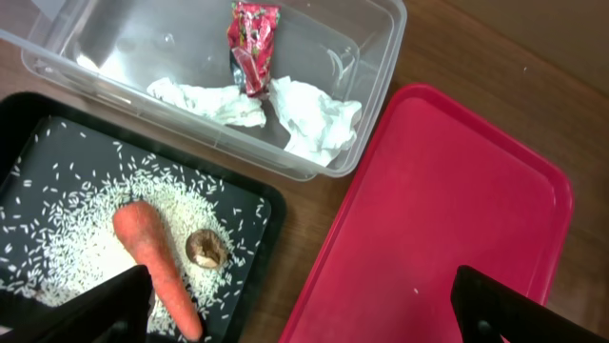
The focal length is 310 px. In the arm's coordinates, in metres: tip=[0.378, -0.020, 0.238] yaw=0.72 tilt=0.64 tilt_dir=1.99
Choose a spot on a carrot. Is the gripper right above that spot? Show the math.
Carrot: pixel (138, 225)
Going straight down, the gripper lands at: (253, 235)
Offset right in the image ≈ -0.106 m
Offset up in the image ≈ 0.010 m
Image right, in the arm's axes = (cos(yaw), sin(yaw)) = (cos(0.72), sin(0.72)) = (0.752, 0.659)
Image up, in the arm's axes = (-sin(yaw), cos(yaw)) = (-0.659, 0.752)
Move = offset right × image right + offset up × image up = -0.106 × (0.752, 0.659) + 0.010 × (-0.659, 0.752) = (-0.086, -0.062) m
Goal = tip + move = (0.378, -0.020) + (-0.086, -0.062) = (0.292, -0.082) m
Length of the move = √((-0.086)² + (-0.062)²) = 0.106 m
Lined up (within 0.02 m)? 0.106 ≥ 0.02, so no
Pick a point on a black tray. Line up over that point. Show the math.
Black tray: pixel (32, 113)
Going straight down, the gripper lands at: (253, 235)
Offset right in the image ≈ -0.215 m
Offset up in the image ≈ 0.114 m
Image right, in the arm's axes = (cos(yaw), sin(yaw)) = (cos(0.72), sin(0.72)) = (0.752, 0.659)
Image up, in the arm's axes = (-sin(yaw), cos(yaw)) = (-0.659, 0.752)
Move = offset right × image right + offset up × image up = -0.215 × (0.752, 0.659) + 0.114 × (-0.659, 0.752) = (-0.237, -0.056) m
Goal = tip + move = (0.378, -0.020) + (-0.237, -0.056) = (0.141, -0.076) m
Length of the move = √((-0.237)² + (-0.056)²) = 0.244 m
Lined up to begin with (within 0.02 m)? 0.244 ≥ 0.02, so no
